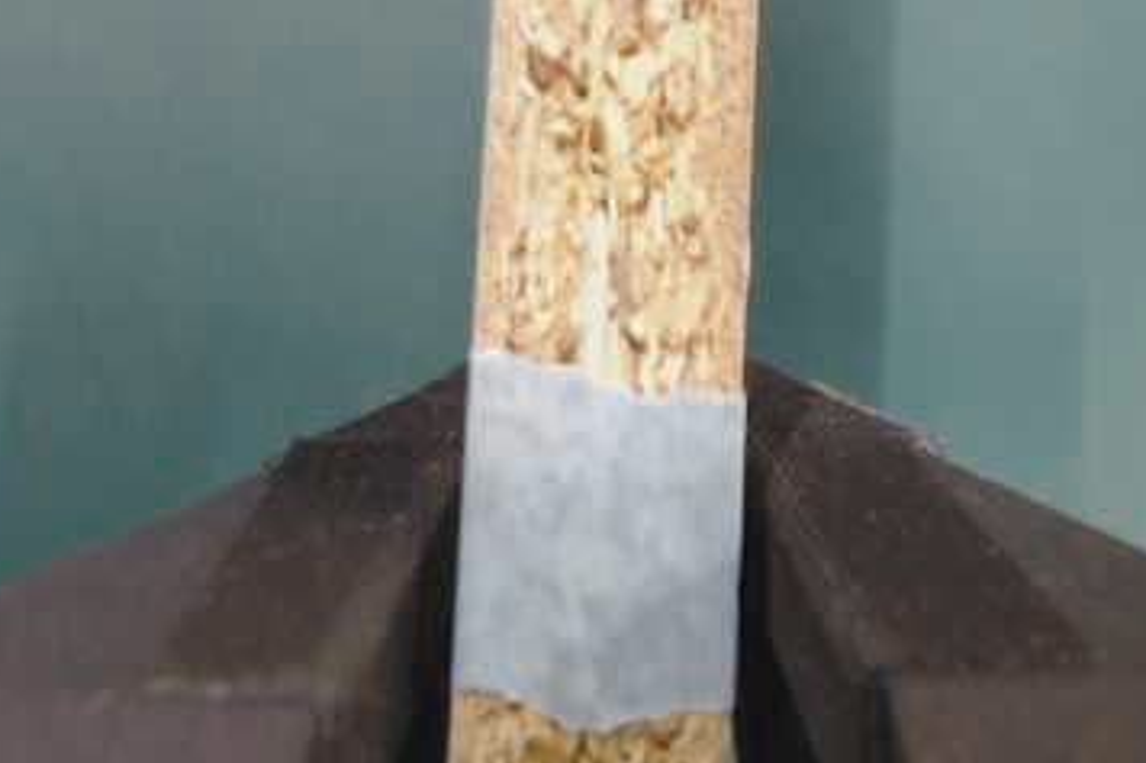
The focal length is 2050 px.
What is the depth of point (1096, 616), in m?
0.09
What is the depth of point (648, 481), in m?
0.10
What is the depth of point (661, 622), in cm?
9.8
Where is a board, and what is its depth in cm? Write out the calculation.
Pixel: (629, 4)
Edge pixels: (474, 301), (745, 312)
Apparent span = sqrt((745 - 474)^2 + (312 - 301)^2) = 271 px
Actual span: about 1.4 cm
Distance = focal length * actual span / apparent span = 2050 * 1.4 / 271 = 10.6 cm
